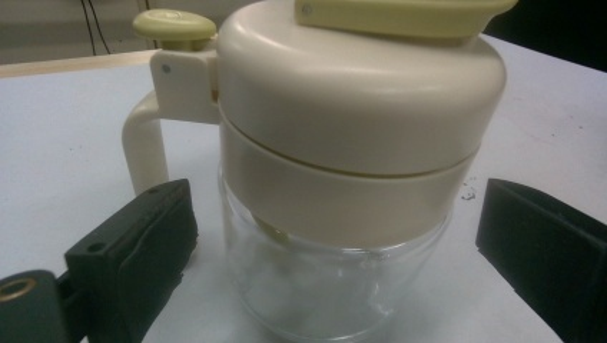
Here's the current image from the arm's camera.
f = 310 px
1. Point to a cream loop handle, then give the depth in centimeters.
column 142, row 146, 10.4 centimeters
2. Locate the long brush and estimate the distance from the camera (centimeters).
I don't see a long brush.
3. Find the yellow-green button. Give the pixel, then the depth in centimeters.
column 173, row 26, 8.2 centimeters
4. Is point column 32, row 22 set back farther from the camera than point column 488, row 290?
yes
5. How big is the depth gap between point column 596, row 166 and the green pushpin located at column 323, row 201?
There isn't a green pushpin in this view.
